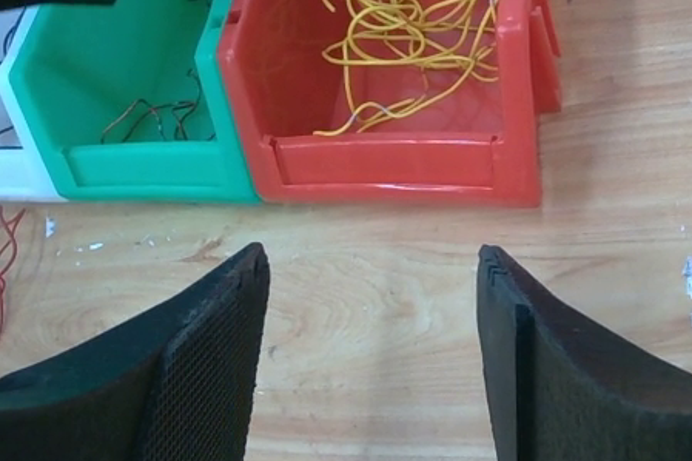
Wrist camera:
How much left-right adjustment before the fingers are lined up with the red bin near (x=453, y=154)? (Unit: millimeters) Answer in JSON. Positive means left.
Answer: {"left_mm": -25}
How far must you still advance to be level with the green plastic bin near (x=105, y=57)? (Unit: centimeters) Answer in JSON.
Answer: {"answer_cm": 19.1}
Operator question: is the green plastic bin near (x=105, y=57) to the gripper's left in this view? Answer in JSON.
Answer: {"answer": true}
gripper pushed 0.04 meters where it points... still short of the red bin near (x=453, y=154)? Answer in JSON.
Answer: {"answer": true}
